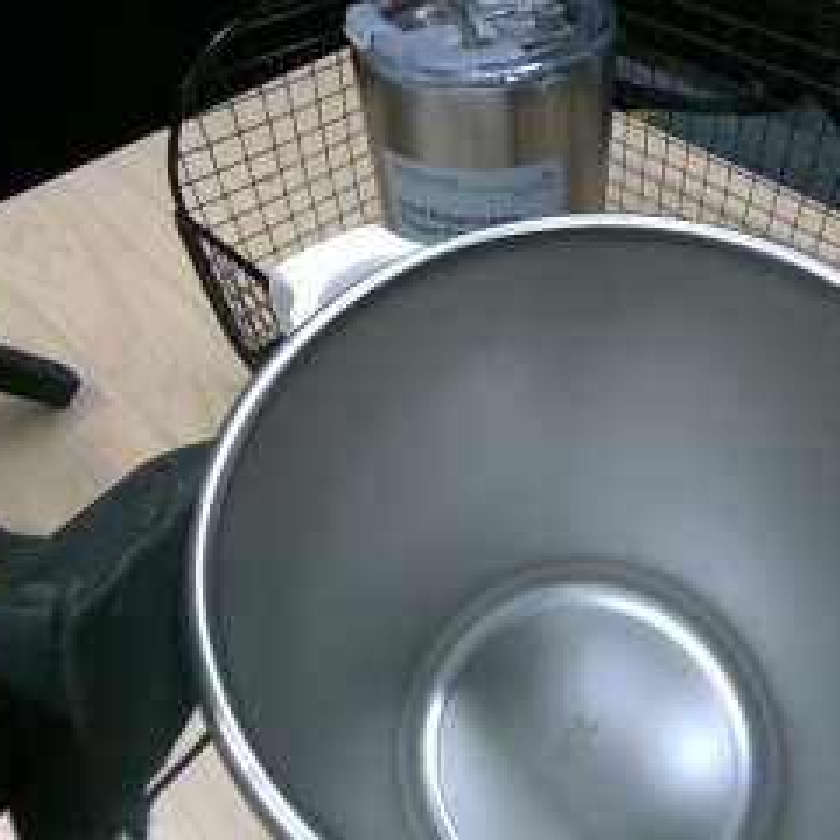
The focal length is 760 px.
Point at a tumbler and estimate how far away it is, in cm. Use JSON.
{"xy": [484, 120], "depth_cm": 22.7}
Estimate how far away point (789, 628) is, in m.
0.096
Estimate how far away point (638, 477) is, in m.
0.102
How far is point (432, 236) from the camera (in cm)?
26.4
